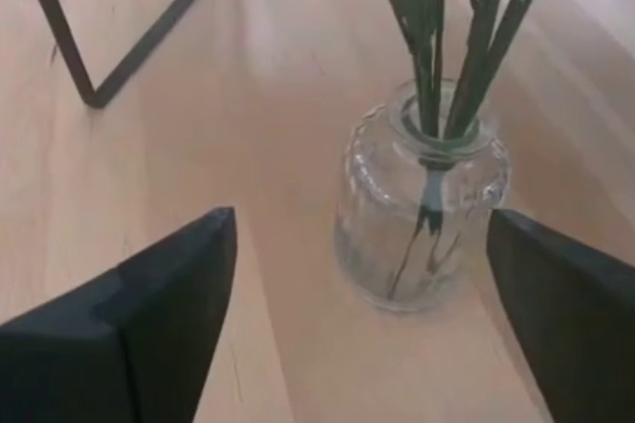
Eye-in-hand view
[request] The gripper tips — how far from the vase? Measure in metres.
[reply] 0.052
